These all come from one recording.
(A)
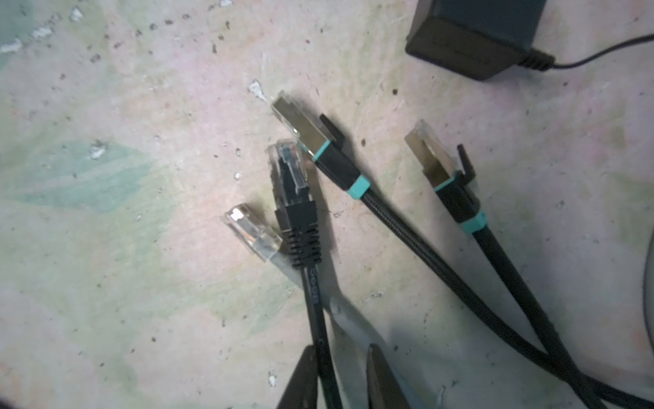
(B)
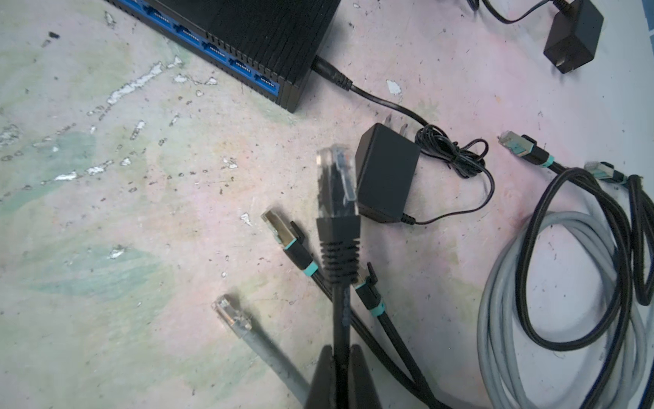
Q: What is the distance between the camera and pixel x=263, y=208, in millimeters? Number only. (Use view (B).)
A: 156
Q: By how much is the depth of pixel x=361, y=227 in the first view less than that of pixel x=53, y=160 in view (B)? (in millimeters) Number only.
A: 23
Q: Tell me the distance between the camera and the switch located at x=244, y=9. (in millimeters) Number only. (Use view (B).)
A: 138
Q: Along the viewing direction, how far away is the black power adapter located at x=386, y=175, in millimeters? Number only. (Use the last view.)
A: 153
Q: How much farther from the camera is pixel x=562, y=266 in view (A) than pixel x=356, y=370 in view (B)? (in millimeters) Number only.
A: 37
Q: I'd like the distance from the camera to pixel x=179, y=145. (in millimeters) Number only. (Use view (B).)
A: 147
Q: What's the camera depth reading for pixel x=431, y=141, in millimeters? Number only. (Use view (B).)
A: 172
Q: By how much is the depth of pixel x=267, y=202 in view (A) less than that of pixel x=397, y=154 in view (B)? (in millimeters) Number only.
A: 52
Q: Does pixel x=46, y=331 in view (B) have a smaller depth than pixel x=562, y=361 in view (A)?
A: No
